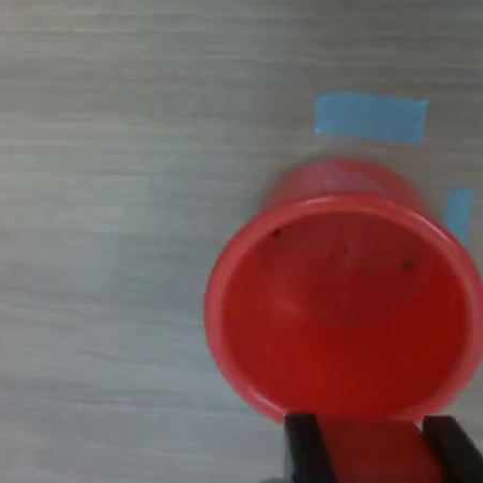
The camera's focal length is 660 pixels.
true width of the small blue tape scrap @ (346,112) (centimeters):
1.8
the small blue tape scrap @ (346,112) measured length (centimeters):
4.4
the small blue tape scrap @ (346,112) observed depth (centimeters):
27.2
